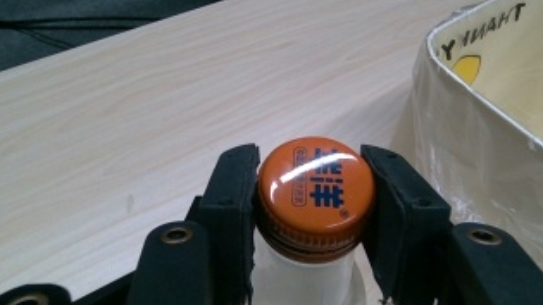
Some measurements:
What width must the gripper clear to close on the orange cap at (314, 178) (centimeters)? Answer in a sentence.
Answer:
The estimated width of the orange cap at (314, 178) is 2.7 cm.
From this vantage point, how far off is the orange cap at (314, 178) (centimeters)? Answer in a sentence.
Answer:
The distance between the lens and the orange cap at (314, 178) is 9.1 cm.
